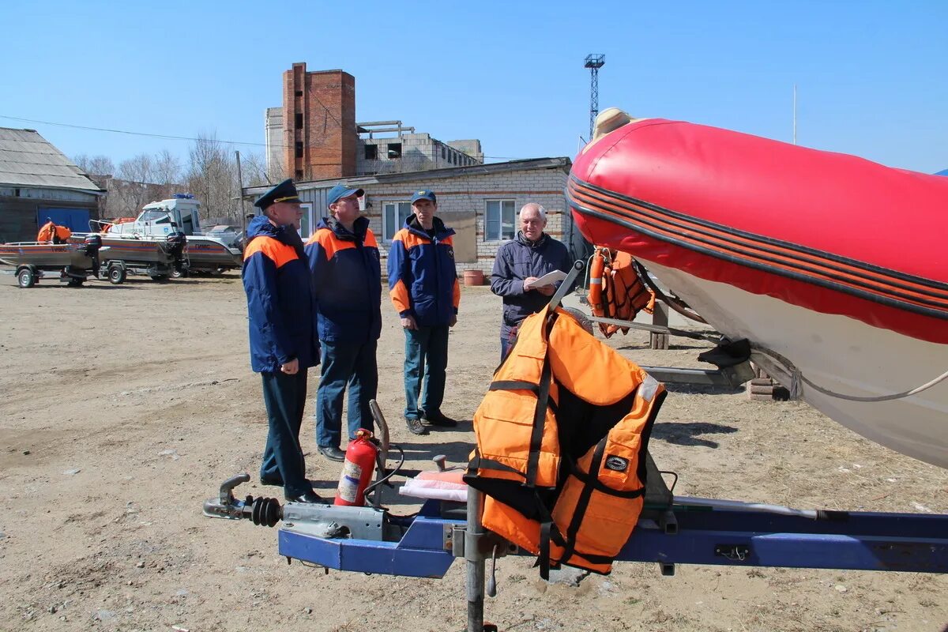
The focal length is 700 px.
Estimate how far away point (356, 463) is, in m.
2.912
